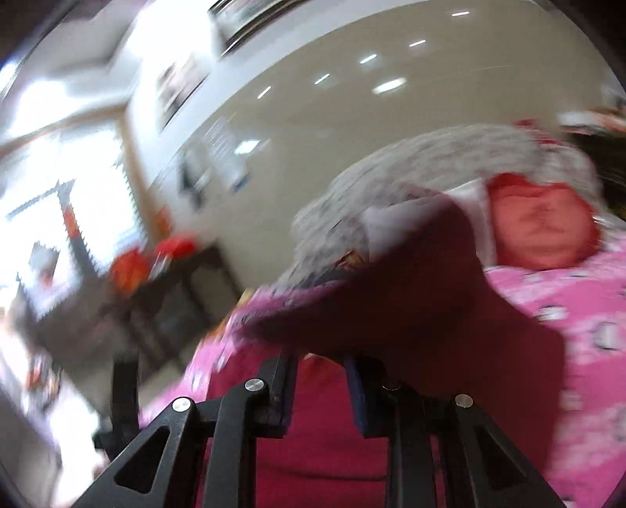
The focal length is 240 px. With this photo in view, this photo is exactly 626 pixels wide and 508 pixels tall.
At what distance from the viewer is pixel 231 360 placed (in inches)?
15.48

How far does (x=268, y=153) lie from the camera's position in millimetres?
1277

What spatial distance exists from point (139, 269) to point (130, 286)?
0.605 ft

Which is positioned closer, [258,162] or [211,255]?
[258,162]

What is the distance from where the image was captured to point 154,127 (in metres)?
1.61

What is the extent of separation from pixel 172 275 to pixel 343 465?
1660mm

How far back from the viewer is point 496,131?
54.5 cm

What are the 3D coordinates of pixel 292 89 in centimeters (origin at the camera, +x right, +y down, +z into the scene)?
(-12.3, -103.6, 102.9)

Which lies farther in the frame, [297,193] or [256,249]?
[256,249]

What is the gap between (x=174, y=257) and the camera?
1.74 metres

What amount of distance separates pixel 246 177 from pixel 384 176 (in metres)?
0.97

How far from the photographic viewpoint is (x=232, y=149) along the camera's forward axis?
1.37 metres

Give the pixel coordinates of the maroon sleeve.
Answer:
(422, 297)

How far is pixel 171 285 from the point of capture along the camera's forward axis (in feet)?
4.82

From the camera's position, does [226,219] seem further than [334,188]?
Yes

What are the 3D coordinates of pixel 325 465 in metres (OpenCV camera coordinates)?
(0.011, 0.190, 0.189)

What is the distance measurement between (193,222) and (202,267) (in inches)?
18.95

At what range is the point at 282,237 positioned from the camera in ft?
4.93
